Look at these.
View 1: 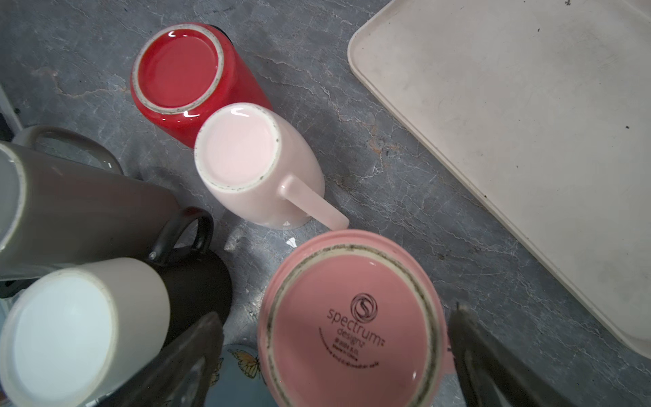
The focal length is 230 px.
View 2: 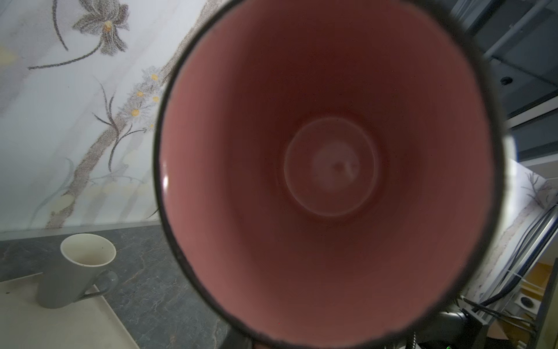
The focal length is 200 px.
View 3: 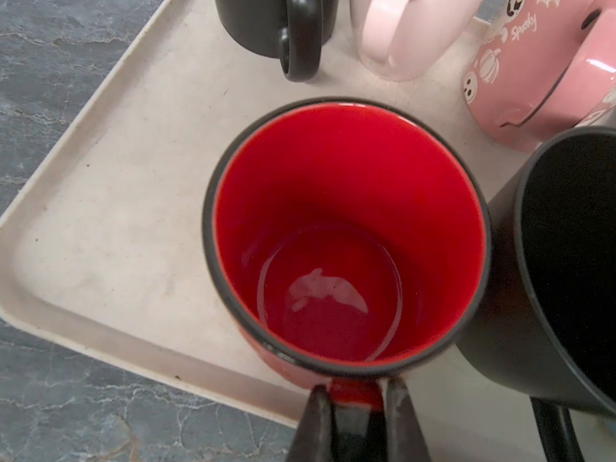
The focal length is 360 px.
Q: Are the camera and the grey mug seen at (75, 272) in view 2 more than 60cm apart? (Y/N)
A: N
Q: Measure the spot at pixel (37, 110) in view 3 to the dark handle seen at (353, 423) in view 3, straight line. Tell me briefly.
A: Close to 23.1cm.
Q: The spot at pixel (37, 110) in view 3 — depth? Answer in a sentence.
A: The camera is 21.5cm from the spot at pixel (37, 110) in view 3.
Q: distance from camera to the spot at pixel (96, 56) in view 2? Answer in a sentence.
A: The camera is 38.6cm from the spot at pixel (96, 56) in view 2.
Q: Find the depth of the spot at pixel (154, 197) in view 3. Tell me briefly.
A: Close to 20.0cm.
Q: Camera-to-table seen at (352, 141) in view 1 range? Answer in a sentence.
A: The camera is 23.9cm from the table seen at (352, 141) in view 1.
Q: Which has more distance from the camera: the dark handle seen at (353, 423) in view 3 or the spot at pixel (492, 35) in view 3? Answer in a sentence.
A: The spot at pixel (492, 35) in view 3 is farther.
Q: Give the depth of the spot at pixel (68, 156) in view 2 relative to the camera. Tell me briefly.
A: 43.8cm.
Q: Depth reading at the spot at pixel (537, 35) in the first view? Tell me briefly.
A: Approximately 24.4cm.
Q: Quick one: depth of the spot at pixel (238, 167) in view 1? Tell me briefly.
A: 13.2cm or so.
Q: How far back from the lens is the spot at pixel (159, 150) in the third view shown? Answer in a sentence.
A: The depth is 20.8cm.
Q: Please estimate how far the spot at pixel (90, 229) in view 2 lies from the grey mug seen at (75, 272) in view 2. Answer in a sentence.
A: It comes to 27.1cm.
